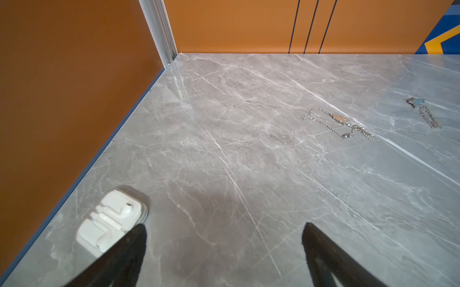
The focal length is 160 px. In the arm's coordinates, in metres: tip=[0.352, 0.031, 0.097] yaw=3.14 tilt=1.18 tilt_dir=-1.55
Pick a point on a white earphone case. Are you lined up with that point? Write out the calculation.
White earphone case: pixel (109, 221)
Spot straight below the gripper: (231, 255)
Gap right in the picture: about -0.132 m
Gap up in the picture: about 0.029 m
Picture right, in the arm's axes = (cos(yaw), sin(yaw)) = (cos(3.14), sin(3.14)) = (-1.000, 0.002)
Picture up, in the arm's axes = (-sin(yaw), cos(yaw)) = (-0.002, -1.000)
Move = gap right * picture right + gap up * picture up = -0.132 * (-1.000, 0.002) + 0.029 * (-0.002, -1.000) = (0.132, -0.029) m
Target = tip + move = (0.352, 0.031) + (0.132, -0.029) = (0.484, 0.002) m
Length of the move = sqrt(0.132^2 + (-0.029)^2) = 0.135 m
Lined up (within 0.02 m)? 0.135 >= 0.02, so no
